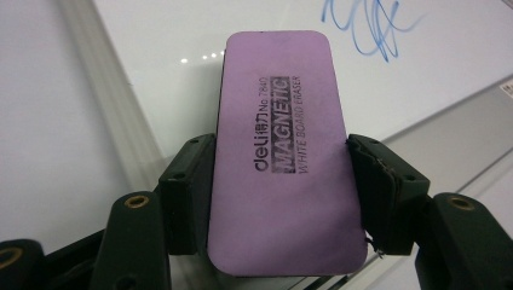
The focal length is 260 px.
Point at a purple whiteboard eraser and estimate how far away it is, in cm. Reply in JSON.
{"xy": [286, 231], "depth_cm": 8.3}
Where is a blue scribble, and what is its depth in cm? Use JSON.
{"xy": [381, 32], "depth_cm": 22.1}
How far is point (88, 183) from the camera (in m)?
0.120
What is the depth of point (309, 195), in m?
0.087
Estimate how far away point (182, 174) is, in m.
0.073
